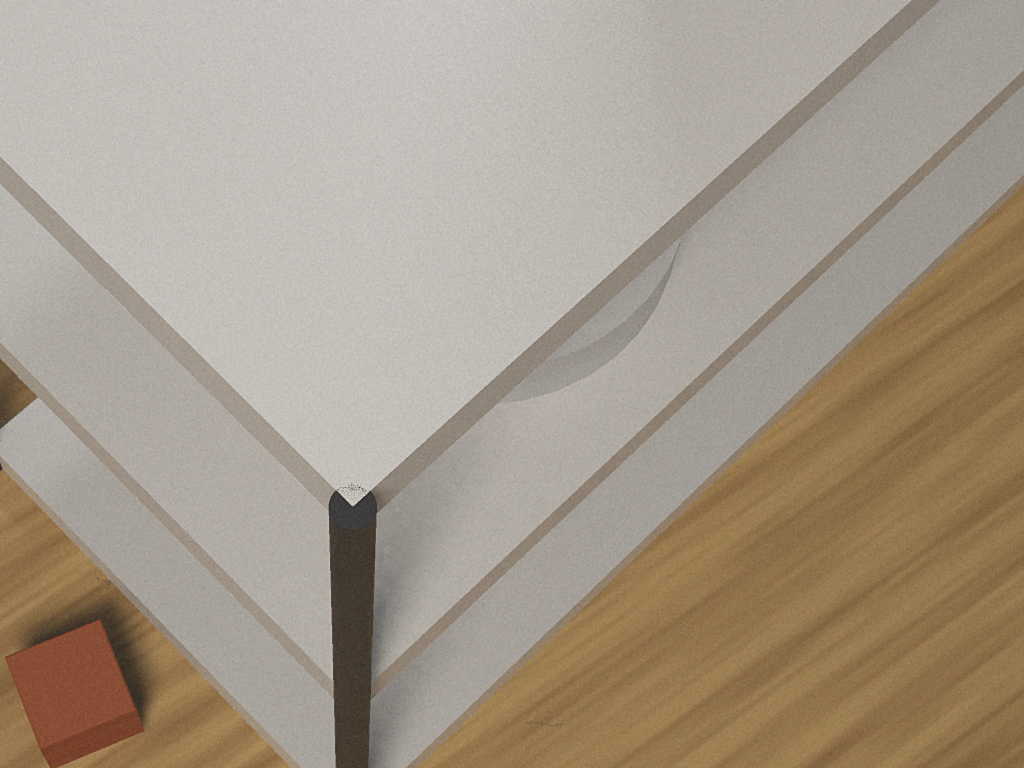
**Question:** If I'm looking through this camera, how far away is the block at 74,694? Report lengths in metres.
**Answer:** 0.699 metres

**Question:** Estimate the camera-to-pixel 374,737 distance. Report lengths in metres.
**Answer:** 0.713 metres

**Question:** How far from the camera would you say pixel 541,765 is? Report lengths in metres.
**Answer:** 0.731 metres

